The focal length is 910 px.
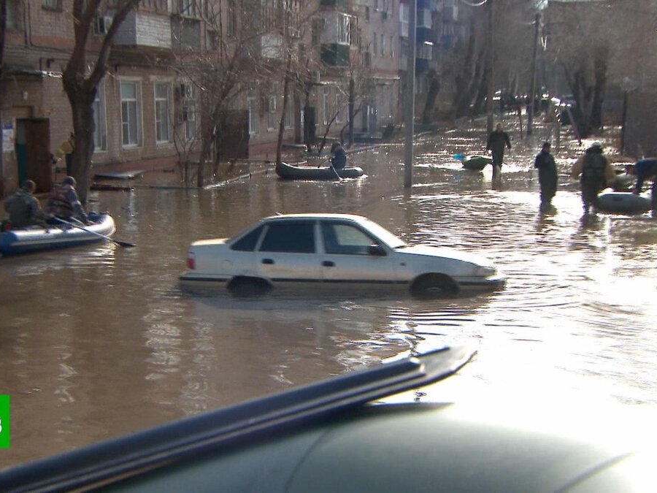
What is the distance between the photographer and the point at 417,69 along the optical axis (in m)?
71.7

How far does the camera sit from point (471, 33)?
223 ft

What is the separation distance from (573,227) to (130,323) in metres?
11.7

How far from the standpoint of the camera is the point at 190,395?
7984 mm

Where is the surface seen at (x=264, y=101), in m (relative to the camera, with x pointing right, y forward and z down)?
(-2.88, 40.87, -6.55)

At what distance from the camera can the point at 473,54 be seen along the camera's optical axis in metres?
73.6

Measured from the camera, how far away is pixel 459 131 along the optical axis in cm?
6555

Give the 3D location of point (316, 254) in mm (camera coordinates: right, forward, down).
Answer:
(-168, 12625, 112)

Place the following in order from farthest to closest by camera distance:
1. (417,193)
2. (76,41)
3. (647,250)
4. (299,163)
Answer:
(299,163) > (417,193) > (76,41) > (647,250)

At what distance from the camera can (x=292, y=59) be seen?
108 ft

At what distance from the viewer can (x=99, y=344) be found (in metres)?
9.96

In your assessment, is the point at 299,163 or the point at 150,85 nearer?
the point at 150,85

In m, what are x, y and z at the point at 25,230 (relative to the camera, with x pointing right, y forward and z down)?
(-5.52, 16.39, -0.29)

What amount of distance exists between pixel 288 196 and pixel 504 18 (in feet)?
146

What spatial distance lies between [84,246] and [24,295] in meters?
4.61

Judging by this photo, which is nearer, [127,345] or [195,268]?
[127,345]

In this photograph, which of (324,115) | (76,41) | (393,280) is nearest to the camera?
(393,280)

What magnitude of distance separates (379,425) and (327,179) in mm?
29747

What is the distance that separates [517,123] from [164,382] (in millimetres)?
69247

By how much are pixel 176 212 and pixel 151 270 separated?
25.8ft

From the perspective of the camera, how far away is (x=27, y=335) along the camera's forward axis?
1036cm

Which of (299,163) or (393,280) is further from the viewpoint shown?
(299,163)

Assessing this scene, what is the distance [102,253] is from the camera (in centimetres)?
1662
